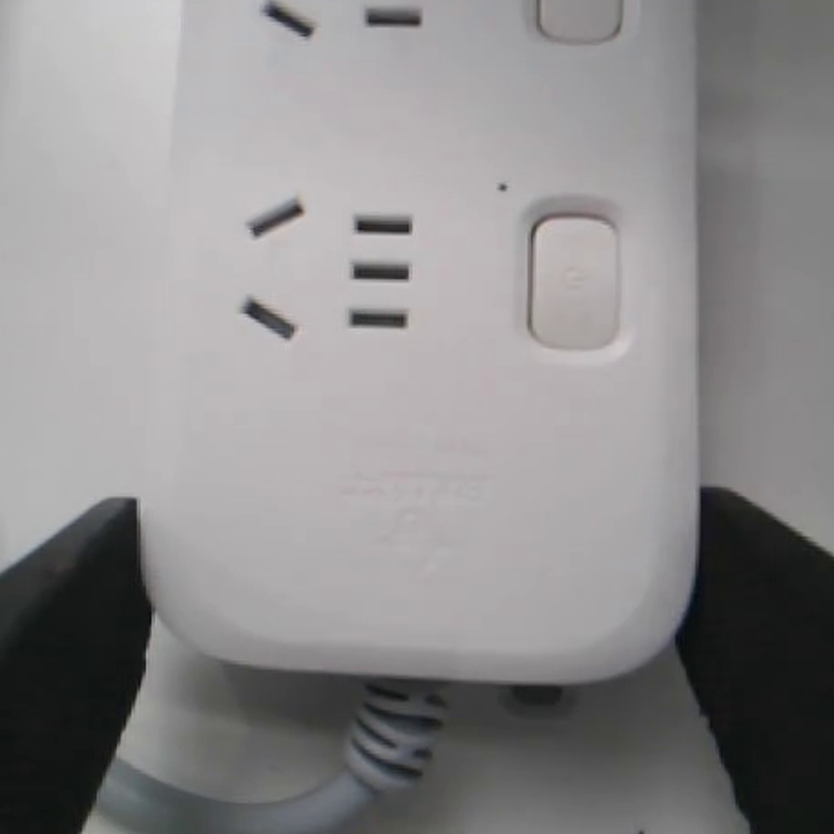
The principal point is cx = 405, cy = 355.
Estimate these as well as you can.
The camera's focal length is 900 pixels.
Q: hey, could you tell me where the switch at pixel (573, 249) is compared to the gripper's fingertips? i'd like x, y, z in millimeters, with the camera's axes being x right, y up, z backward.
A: (20, 45, 6)
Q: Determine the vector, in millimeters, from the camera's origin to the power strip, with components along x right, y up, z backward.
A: (2, -8, -110)
